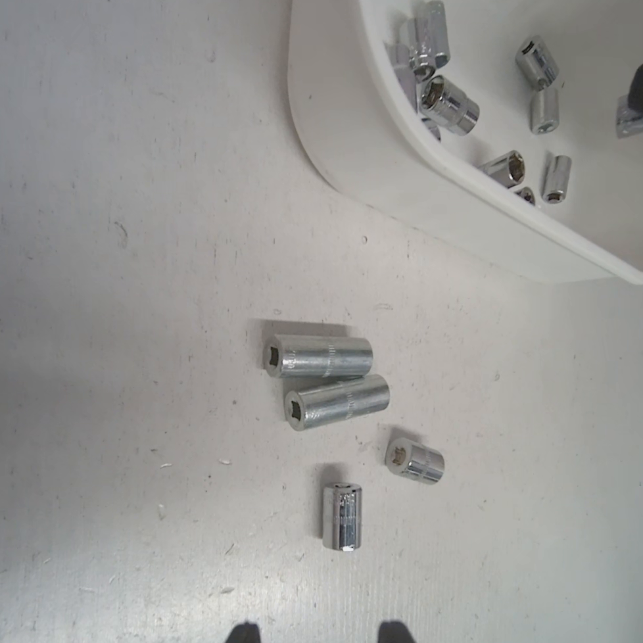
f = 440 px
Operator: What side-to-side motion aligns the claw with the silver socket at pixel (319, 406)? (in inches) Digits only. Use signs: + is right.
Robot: 0.5
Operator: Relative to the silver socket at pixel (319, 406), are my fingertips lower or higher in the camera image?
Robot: lower
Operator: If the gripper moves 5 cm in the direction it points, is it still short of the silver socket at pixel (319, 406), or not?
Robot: yes
